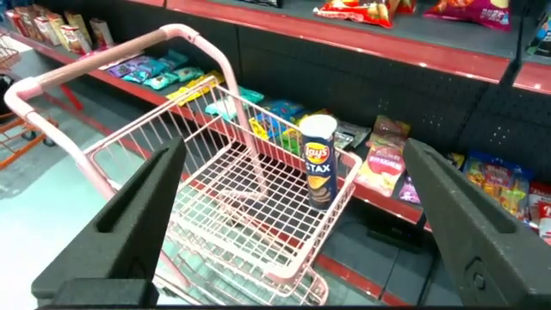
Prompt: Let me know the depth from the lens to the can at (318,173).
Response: Around 55.0 cm

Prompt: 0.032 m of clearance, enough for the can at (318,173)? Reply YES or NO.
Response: NO

